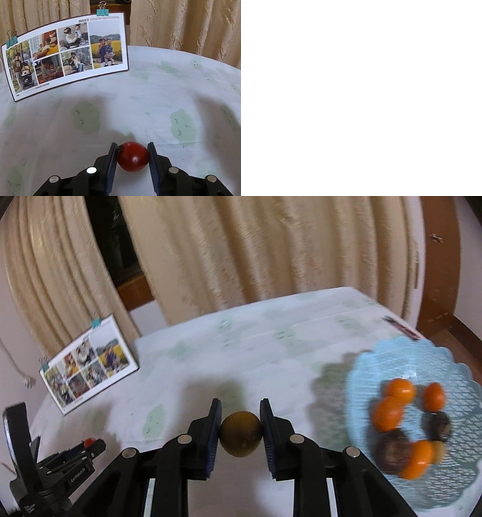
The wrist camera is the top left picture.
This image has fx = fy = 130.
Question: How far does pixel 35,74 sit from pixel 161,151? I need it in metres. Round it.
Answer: 0.28 metres

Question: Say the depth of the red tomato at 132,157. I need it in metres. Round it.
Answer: 0.10 metres

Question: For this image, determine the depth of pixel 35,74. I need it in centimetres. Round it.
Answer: 23 centimetres

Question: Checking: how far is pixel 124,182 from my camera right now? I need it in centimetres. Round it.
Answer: 12 centimetres

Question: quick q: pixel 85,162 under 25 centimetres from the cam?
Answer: Yes

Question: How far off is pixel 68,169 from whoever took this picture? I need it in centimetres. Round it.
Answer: 13 centimetres

